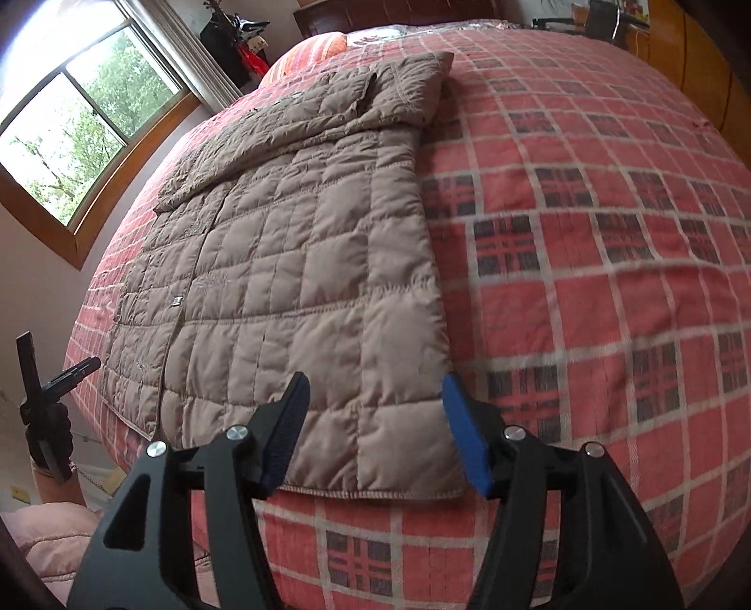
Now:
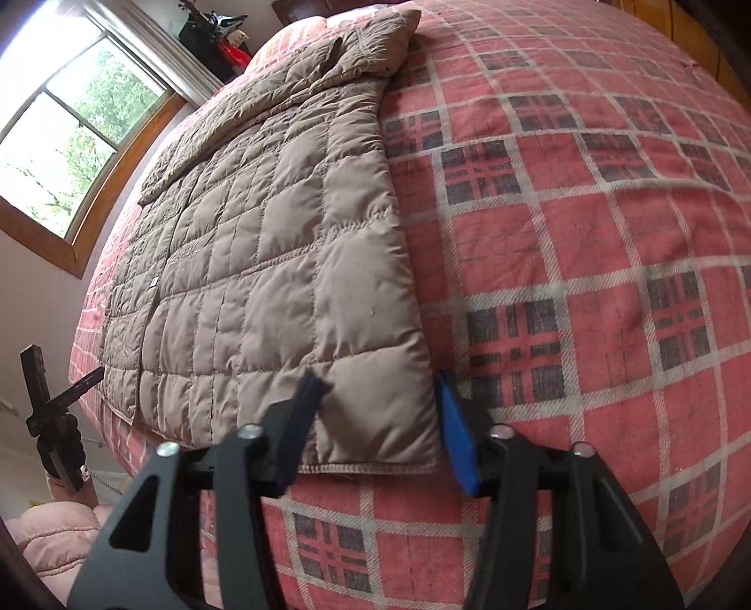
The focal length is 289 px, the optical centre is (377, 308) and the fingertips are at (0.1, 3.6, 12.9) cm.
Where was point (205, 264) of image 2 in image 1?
[240, 297]
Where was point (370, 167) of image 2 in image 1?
[414, 234]
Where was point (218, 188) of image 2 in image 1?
[249, 217]
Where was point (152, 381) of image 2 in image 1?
[177, 402]
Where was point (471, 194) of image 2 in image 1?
[497, 268]
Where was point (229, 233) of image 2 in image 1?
[267, 271]
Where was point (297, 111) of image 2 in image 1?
[333, 150]
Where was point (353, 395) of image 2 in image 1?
[397, 438]
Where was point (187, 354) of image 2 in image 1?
[221, 382]
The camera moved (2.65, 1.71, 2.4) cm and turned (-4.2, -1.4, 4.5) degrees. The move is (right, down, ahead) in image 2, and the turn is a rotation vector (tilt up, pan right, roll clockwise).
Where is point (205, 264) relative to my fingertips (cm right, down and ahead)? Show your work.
Match in image 1: (240, 297)
Lens distortion: too large to triangulate
Depth ~ 19.5 cm
Right of the camera ~ -13.4 cm
Down from the camera ~ -3.5 cm
Offset = (right, down, depth) - fingertips = (-13.4, -3.5, 19.5) - (0.1, 3.6, 12.9) = (-13.5, -7.1, 6.6) cm
Is that point where the fingertips would close? no
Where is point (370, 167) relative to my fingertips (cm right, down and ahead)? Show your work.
Match in image 1: (414, 234)
Lens distortion: small
Without the rotation = (414, 234) rotated by (4.2, 1.4, -4.5) degrees = (415, 208)
Shift in x = 415 - 370 = 45 px
Pixels from centre = 415 - 377 = 38 px
Depth = (focal length * move right - pixels from centre * move ahead) / shift = (289 * 2.65 - 38 * 2.4) / 45 = (765.85 - 91.2) / 45 = 674.65 / 45 = 15.0 cm
Right of the camera ~ -0.4 cm
Down from the camera ~ -8.0 cm
Offset = (right, down, depth) - fingertips = (-0.4, -8.0, 15.0) - (0.1, 3.6, 12.9) = (-0.5, -11.6, 2.1) cm
Is that point where the fingertips would close? no
